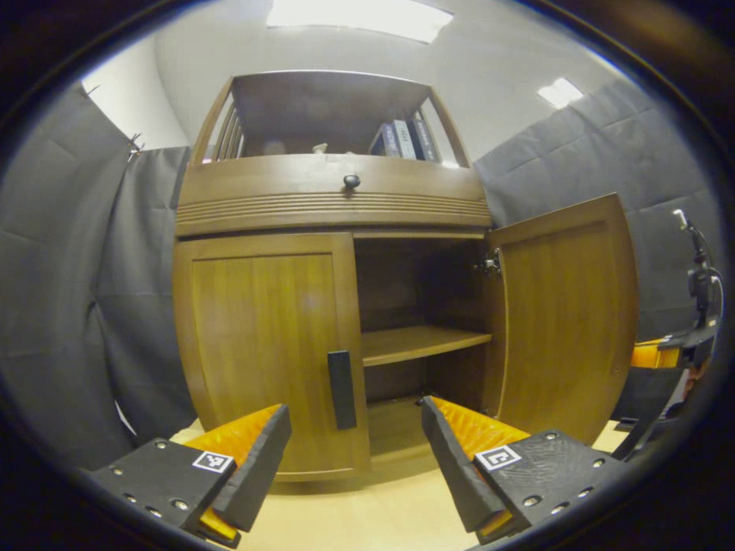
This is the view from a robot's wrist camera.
Prompt: Which sits in front relative to the camera, the shelf seen at (419, 344) or the round knob seen at (351, 181)? Answer in JSON.
Response: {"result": "round knob"}

Prompt: Measure how far the point at (441, 343) and the round knob seen at (351, 181) are from each other. Report lengths in centimetres. Answer in JSON.
Response: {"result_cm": 36.6}

Prompt: what is distance of the point at (251, 300) to the camera
Report lengths in centimetres. Answer in JSON.
Response: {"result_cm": 32.8}

Prompt: I'd like to know which is nearer the camera: the point at (486, 313) or the point at (321, 291). Answer in JSON.
Response: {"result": "point at (321, 291)"}

Prompt: Would you say the point at (167, 385) is behind the point at (252, 425), depth-wise, from the camera's view? Answer in JSON.
Response: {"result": true}

Prompt: whats closer to the camera the point at (274, 159) or the point at (441, 343)
Answer in JSON.
Response: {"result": "point at (274, 159)"}

